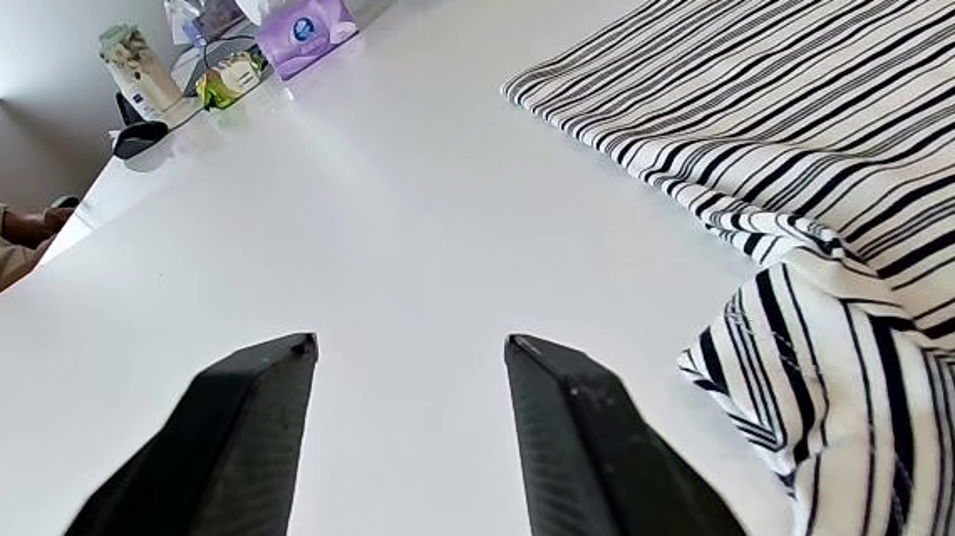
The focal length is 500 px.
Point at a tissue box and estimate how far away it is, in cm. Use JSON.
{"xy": [309, 25], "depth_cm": 65.0}
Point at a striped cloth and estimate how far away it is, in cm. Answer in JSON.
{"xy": [778, 92], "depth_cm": 22.2}
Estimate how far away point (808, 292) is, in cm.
13.6
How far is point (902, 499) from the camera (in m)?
0.105
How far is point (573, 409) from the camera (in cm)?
6.7
